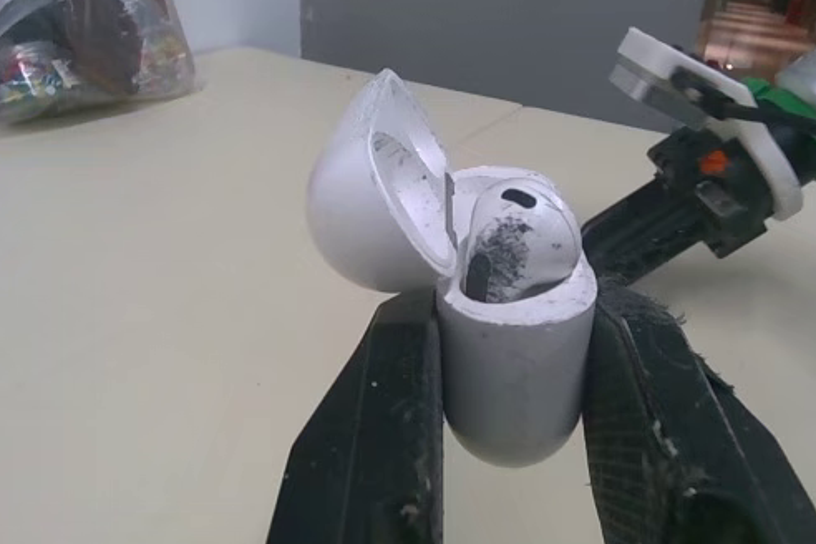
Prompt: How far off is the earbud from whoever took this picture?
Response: about 3.2 inches

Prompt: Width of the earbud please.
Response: about 0.5 inches

